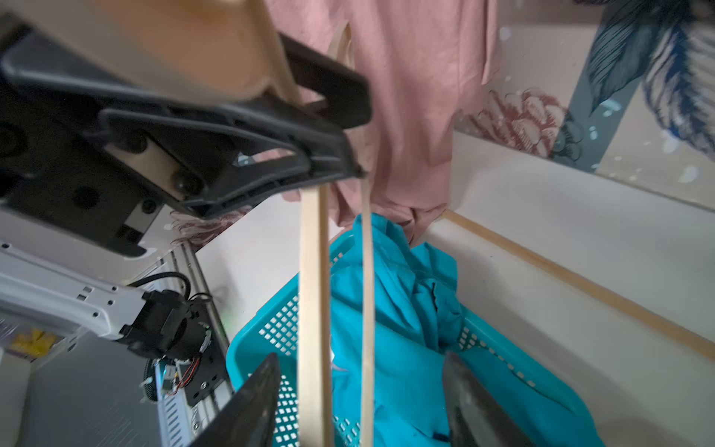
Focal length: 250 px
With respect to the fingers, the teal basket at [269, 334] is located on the left.
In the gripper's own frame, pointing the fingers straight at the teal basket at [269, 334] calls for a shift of 140mm left and 230mm down.
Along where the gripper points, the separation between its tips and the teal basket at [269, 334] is 209mm.
